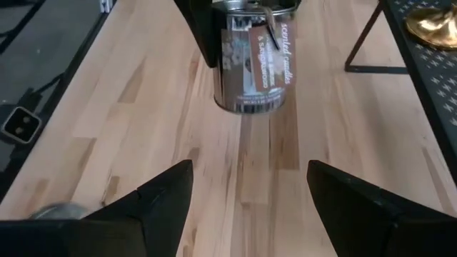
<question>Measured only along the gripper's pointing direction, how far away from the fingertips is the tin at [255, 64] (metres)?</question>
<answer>Close to 0.095 metres.</answer>
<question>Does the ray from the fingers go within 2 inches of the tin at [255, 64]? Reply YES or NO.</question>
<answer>YES.</answer>
